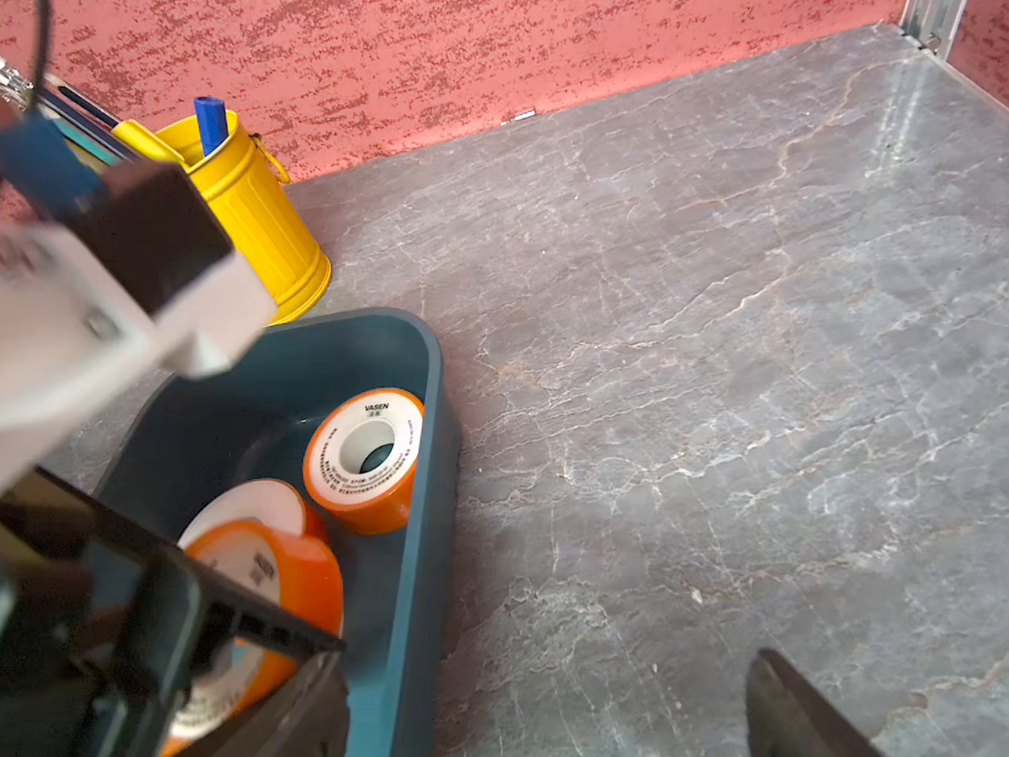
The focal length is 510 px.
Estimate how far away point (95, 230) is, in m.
0.109
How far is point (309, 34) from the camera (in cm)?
46.1
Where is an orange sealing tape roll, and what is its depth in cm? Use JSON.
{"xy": [375, 422], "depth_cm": 27.4}
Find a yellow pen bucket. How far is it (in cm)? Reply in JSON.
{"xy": [235, 179], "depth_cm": 32.2}
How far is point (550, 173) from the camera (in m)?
0.425
